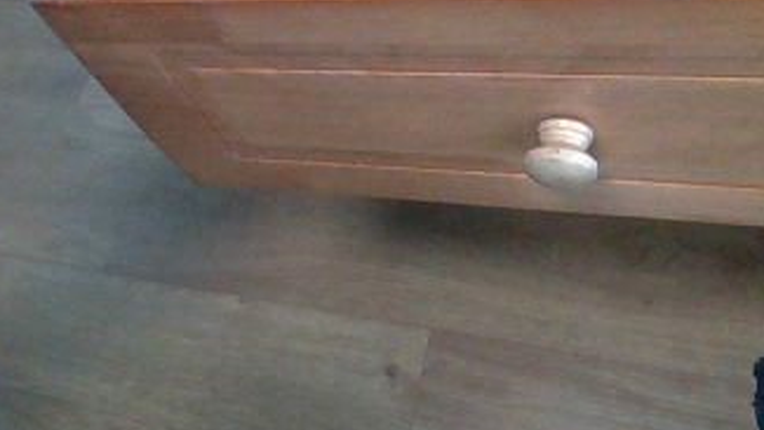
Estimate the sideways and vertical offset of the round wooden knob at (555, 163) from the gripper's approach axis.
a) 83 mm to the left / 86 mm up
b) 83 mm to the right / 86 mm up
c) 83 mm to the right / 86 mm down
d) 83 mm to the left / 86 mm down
c
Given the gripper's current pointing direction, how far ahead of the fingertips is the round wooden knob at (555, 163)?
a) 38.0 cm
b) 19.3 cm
b
